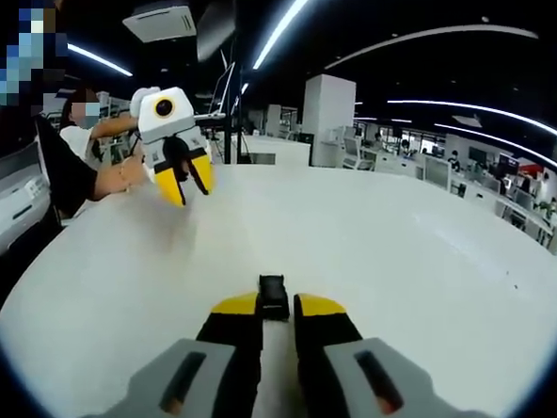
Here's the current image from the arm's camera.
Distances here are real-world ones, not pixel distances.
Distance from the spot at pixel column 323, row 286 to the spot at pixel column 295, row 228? around 11 centimetres
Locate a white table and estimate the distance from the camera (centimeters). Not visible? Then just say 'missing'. column 405, row 266, 19 centimetres
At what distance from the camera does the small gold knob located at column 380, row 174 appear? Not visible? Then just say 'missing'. missing
